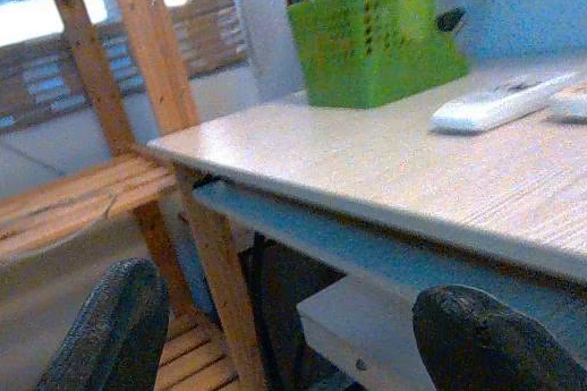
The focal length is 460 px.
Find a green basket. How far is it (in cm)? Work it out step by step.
Pixel: (374, 45)
Endpoints: (300, 64), (437, 28)
Span in pixels = sqrt((437 - 300)**2 + (64 - 28)**2) = 142 px
Physical span ~ 16.3 cm
Depth = focal length * physical span / span in pixels = 460 * 16.3 / 142 = 52.8 cm
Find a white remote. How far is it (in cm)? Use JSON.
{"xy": [494, 103], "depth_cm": 34.5}
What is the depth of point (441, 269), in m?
0.303
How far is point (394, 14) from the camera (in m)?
0.482
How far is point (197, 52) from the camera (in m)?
1.081
